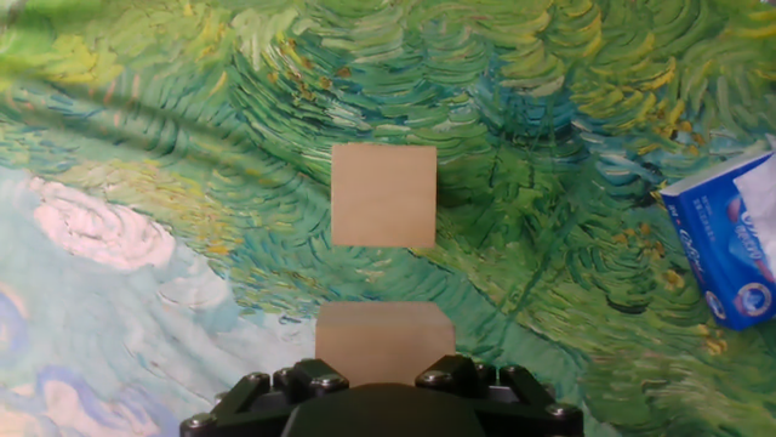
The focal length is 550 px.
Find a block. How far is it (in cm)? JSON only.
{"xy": [383, 175], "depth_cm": 31.1}
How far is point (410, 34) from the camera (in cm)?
53.6
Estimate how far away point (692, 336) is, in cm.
54.5
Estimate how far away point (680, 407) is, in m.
0.549
